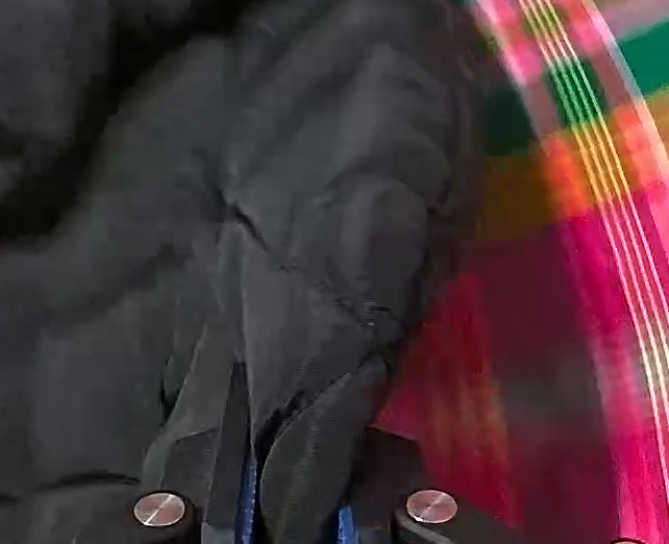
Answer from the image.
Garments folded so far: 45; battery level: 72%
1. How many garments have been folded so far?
45 garments
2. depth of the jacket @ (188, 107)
29.2cm.
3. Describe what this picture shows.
A gripper is closing around a fold of dark, puffy fabric lying next to a brightly coloured plaid cloth.
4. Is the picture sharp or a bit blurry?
It is a bit blurry, with soft detail across much of the fabric.
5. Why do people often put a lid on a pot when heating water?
The lid keeps heat in, so the water boils sooner.
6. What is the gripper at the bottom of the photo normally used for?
Grasping and moving objects
